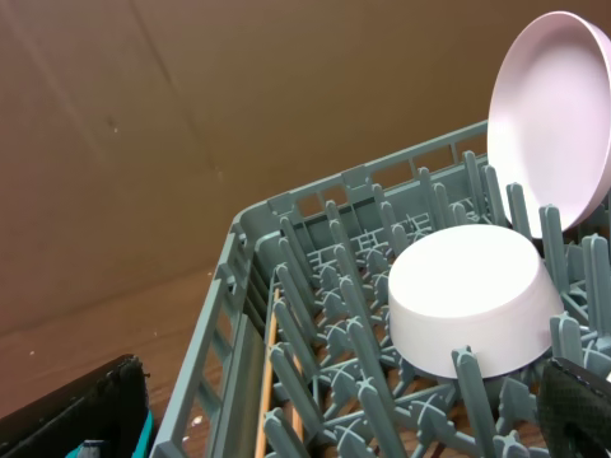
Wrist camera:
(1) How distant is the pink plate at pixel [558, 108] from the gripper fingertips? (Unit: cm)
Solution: Approximately 35.5 cm.
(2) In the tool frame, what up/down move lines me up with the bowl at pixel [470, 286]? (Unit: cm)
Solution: For the arm to point straight at the bowl at pixel [470, 286], its up/down shift in the end effector's frame is 6.6 cm down.
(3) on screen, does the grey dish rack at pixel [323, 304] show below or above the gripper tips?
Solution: In the picture, the grey dish rack at pixel [323, 304] is above the gripper tips.
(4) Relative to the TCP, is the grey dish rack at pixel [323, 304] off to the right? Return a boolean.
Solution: false
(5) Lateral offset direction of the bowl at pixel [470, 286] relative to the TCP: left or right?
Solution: Should be right.
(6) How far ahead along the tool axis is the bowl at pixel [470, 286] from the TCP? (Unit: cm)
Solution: Around 14.3 cm forward.
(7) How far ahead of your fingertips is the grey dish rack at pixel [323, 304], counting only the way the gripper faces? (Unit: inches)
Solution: Around 10.3 in to go.
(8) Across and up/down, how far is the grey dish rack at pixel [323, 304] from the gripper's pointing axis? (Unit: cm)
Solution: It's 1.9 cm left and 16.3 cm down in the gripper's frame.
